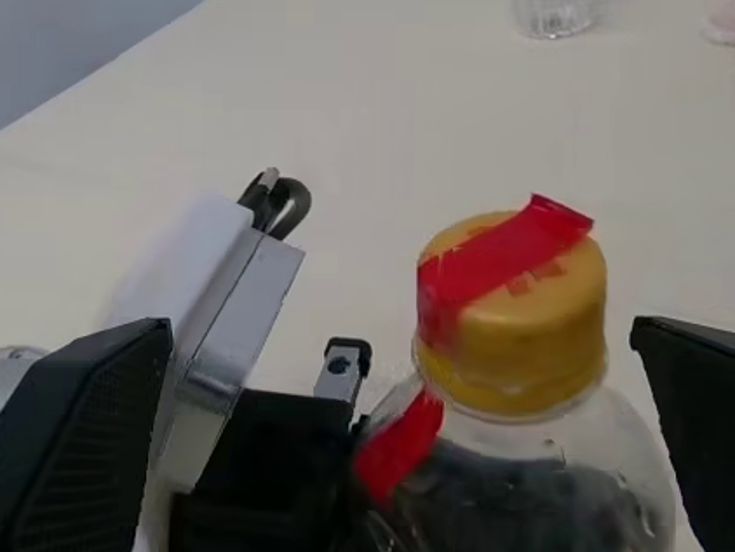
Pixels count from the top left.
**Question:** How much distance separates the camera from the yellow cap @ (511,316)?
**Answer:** About 0.096 m from the camera.

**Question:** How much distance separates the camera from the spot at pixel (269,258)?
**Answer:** About 0.149 m from the camera.

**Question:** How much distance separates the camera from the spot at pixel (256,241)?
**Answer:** About 0.149 m from the camera.

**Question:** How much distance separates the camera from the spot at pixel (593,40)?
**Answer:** About 0.550 m from the camera.

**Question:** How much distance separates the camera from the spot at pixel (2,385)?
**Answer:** About 0.195 m from the camera.

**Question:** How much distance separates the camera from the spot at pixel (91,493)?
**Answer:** About 0.070 m from the camera.

